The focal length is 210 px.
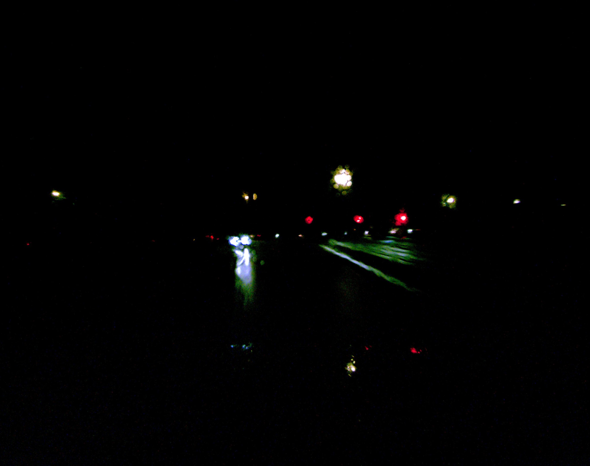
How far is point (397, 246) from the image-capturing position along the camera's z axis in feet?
19.5

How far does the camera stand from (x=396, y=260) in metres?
6.23

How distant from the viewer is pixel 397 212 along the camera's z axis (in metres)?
38.3

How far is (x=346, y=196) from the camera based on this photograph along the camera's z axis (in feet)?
55.7

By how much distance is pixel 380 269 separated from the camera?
746cm

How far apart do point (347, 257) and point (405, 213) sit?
3221cm

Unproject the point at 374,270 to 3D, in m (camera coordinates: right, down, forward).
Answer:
(2.79, 1.25, 7.39)

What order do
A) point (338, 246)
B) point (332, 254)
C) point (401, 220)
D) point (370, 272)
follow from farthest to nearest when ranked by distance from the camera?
point (401, 220)
point (338, 246)
point (332, 254)
point (370, 272)

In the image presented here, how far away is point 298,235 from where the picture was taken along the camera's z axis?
235 feet

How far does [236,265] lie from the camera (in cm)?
1155

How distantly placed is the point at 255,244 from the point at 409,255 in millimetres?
23742

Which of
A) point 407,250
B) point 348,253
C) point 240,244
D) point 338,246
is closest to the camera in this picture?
point 407,250

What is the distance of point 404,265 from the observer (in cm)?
579

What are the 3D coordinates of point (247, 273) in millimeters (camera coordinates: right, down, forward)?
(-2134, 1655, 9053)

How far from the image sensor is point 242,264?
38.4 feet

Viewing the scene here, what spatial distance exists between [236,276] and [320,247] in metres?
11.4

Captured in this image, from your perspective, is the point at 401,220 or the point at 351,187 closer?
the point at 351,187

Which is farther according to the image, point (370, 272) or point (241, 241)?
point (241, 241)

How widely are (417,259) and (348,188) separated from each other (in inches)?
492

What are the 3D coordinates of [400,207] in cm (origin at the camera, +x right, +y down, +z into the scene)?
(1921, -506, 3798)

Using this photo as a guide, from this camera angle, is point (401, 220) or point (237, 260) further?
point (401, 220)

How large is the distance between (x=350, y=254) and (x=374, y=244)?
13.7 feet

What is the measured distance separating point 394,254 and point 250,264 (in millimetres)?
7740
